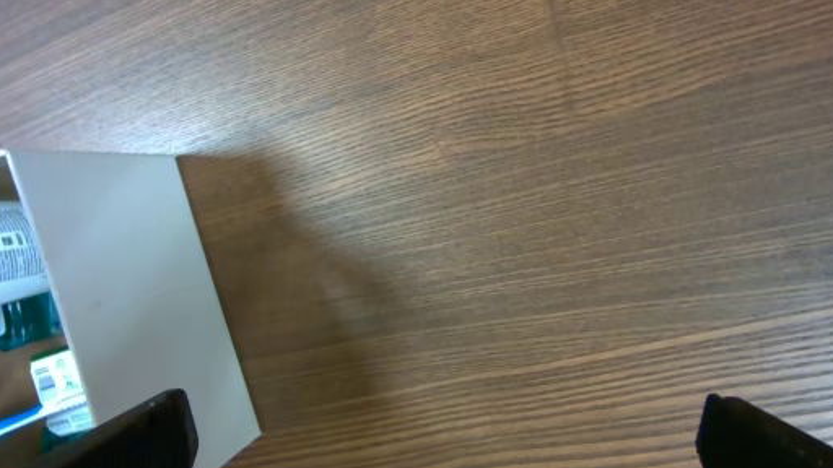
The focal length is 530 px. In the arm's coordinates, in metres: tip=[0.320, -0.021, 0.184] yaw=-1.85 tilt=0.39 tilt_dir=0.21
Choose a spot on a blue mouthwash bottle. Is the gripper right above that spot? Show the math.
Blue mouthwash bottle: at (7, 325)
Going straight down, the gripper lands at: (531, 259)
Gap right in the image ≈ -0.313 m
Gap up in the image ≈ -0.047 m
Image right, in the arm's axes = (cos(yaw), sin(yaw)) = (cos(-1.85), sin(-1.85)) = (-0.276, -0.961)
Image up, in the arm's axes = (-sin(yaw), cos(yaw)) = (0.961, -0.276)
Move = gap right * image right + gap up * image up = -0.313 * (-0.276, -0.961) + (-0.047) * (0.961, -0.276) = (0.041, 0.314) m
New position = tip + move = (0.320, -0.021) + (0.041, 0.314) = (0.361, 0.293) m
Length of the move = sqrt(0.041^2 + 0.314^2) = 0.317 m
Lined up (within 0.02 m)? 0.317 >= 0.02, so no
